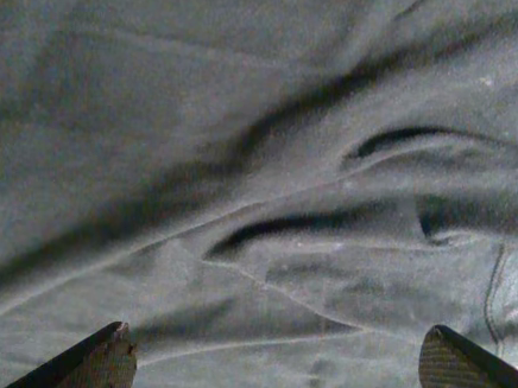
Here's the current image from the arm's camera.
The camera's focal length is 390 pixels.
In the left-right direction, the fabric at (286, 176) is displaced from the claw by 0.004 m right.
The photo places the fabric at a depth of 0.191 m.
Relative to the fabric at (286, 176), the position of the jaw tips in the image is lower.
